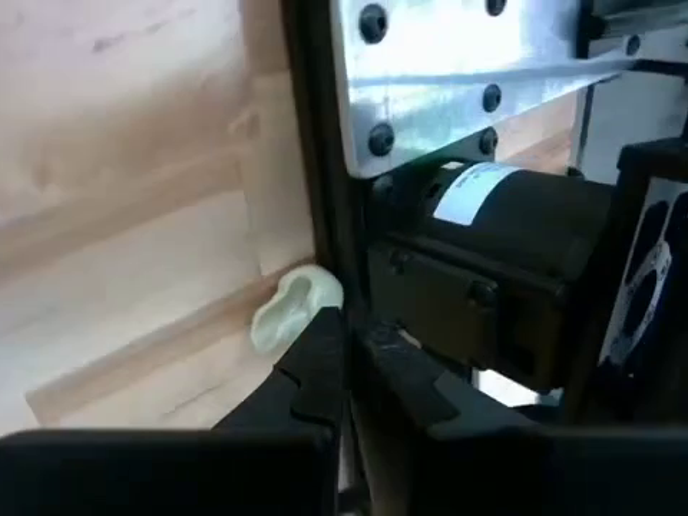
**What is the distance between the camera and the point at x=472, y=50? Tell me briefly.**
I'd estimate 14.9 centimeters.

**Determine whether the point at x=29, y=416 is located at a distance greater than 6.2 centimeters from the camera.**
Yes

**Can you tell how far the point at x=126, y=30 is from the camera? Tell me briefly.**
Its depth is about 10.2 centimeters.

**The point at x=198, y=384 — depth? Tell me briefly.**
Somewhere near 14.8 centimeters.

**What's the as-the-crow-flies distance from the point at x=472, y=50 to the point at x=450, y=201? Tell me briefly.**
About 5.6 centimeters, straight-line.

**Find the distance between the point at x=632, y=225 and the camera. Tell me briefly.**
Roughly 10.4 centimeters.

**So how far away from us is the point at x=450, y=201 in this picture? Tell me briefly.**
Maybe 12.8 centimeters.

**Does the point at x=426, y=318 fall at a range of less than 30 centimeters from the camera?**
Yes

